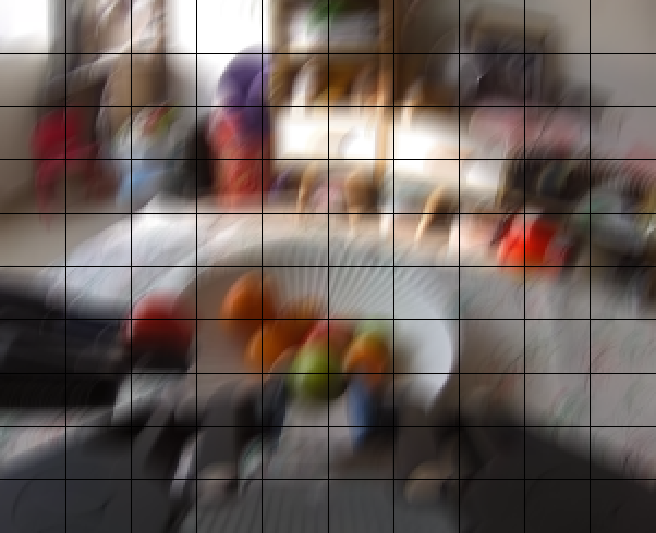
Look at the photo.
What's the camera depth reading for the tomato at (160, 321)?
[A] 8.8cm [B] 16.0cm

[B]

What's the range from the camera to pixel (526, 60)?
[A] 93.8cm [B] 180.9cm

[A]

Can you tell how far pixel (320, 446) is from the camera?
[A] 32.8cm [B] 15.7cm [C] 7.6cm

[B]

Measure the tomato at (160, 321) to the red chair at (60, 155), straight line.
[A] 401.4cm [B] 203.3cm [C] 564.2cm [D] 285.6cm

[B]

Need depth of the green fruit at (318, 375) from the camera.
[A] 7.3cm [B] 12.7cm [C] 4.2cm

[B]

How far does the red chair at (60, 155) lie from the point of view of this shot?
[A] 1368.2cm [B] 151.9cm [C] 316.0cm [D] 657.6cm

[B]

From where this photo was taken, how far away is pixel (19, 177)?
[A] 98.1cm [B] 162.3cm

[B]

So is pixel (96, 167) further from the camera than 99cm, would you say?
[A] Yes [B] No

[A]

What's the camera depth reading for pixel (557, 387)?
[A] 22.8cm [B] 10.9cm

[A]

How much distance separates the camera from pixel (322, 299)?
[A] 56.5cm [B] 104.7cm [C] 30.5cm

[C]

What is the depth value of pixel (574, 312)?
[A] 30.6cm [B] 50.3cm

[A]

